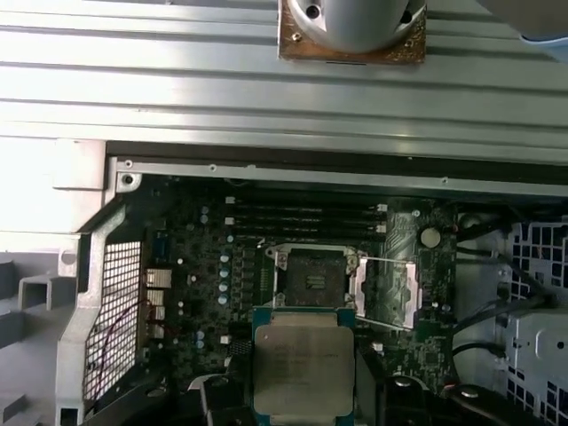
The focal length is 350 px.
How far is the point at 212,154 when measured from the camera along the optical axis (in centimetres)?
20.7

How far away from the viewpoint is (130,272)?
0.967ft

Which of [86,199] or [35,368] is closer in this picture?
[86,199]

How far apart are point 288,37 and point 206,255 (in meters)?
0.245

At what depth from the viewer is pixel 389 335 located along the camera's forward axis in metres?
0.352

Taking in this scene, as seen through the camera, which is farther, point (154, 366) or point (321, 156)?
point (154, 366)

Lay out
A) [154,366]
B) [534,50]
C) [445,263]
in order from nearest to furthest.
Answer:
[154,366]
[445,263]
[534,50]

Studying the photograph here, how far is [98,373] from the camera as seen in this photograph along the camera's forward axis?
0.234 m

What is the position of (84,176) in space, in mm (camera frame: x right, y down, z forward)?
(-116, -24, 205)

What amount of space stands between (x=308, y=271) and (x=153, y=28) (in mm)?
311

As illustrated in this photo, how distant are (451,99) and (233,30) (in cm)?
25.1

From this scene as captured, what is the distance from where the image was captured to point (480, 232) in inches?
14.41

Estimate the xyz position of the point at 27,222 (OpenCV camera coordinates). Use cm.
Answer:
(-27.4, 0.6, 37.5)

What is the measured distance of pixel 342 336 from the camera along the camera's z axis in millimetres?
150

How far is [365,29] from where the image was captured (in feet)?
1.097

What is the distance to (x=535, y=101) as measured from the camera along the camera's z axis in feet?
1.266

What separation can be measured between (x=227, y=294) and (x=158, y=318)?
69mm

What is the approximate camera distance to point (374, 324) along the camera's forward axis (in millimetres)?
351

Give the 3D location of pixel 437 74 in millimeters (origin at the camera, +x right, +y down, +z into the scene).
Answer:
(170, -156, 385)

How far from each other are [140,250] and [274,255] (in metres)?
0.126

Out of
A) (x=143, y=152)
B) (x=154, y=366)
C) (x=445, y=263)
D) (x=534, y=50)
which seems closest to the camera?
(x=143, y=152)

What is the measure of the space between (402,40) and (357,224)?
0.669ft

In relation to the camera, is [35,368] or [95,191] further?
[35,368]
